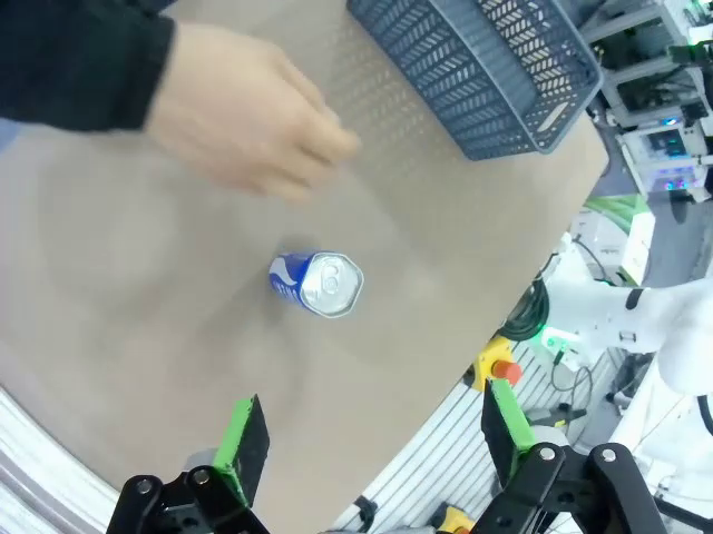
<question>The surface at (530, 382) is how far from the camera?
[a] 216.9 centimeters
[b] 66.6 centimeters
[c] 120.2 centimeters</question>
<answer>[b] 66.6 centimeters</answer>
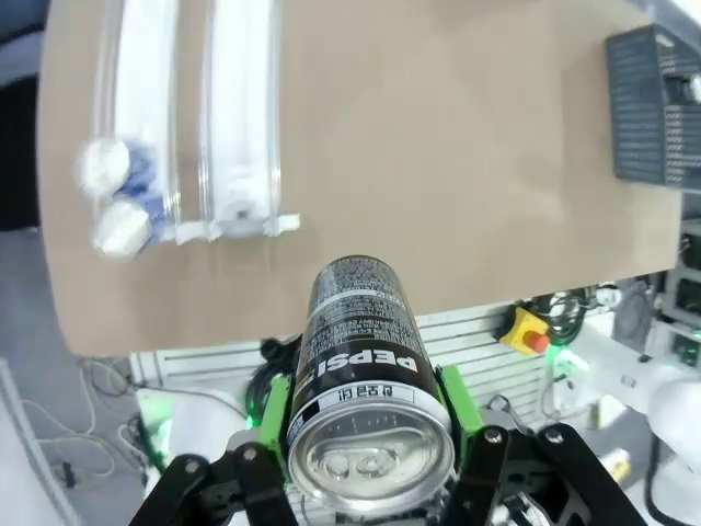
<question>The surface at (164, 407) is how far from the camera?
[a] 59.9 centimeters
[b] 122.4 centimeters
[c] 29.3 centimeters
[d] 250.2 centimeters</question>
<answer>[a] 59.9 centimeters</answer>
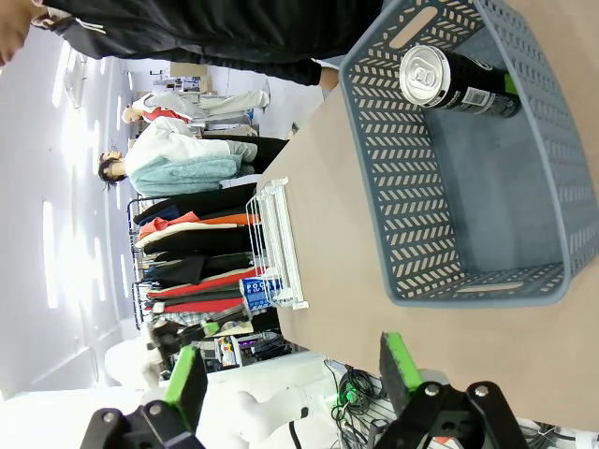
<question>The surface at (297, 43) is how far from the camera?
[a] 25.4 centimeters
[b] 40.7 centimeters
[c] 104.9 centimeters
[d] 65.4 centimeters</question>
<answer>[d] 65.4 centimeters</answer>
